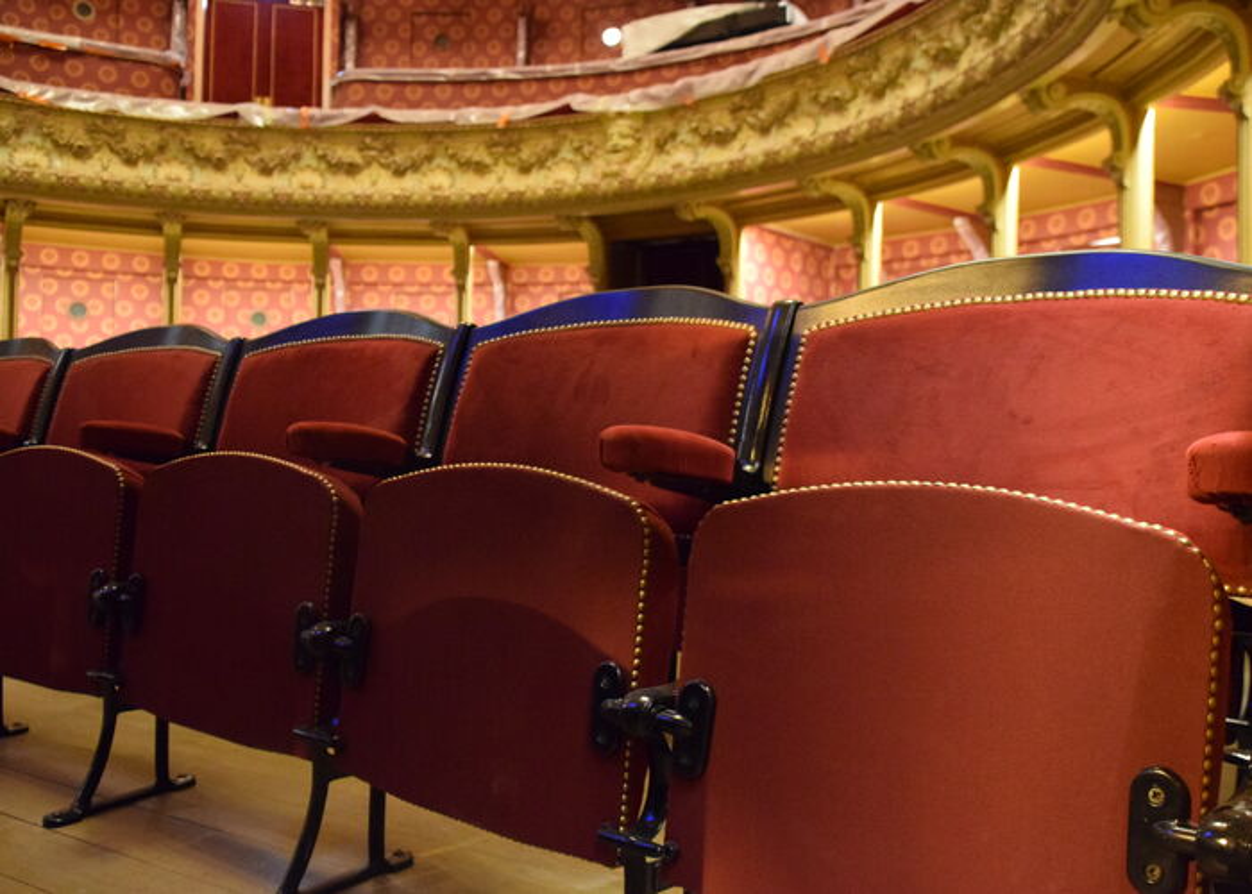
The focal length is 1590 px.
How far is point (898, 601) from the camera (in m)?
1.60
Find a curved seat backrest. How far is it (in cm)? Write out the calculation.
Position in the image: (609, 383)
Edge pixels: (455, 412), (762, 354)
Size in pixels = sqrt((762 - 455)^2 + (412 - 354)^2) = 312 px
Physical size ≈ 45.6 cm
Distance from the camera = focal length * physical size / size in pixels = 1590 * 45.6 / 312 = 232.4 cm
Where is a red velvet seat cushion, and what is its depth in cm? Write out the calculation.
Position in the image: (507, 644)
Edge pixels: (492, 830), (517, 469)
Size in pixels = sqrt((517 - 492)^2 + (830 - 469)^2) = 362 px
Physical size ≈ 43.5 cm
Distance from the camera = focal length * physical size / size in pixels = 1590 * 43.5 / 362 = 191.1 cm
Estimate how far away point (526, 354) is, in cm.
242.0
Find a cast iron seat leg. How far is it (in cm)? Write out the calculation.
Position in the image: (102, 762)
Edge pixels: (70, 825), (158, 717)
Size in pixels = sqrt((158 - 70)^2 + (825 - 717)^2) = 139 px
Physical size ≈ 20.9 cm
Distance from the camera = focal length * physical size / size in pixels = 1590 * 20.9 / 139 = 239.1 cm
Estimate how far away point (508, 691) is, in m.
1.89
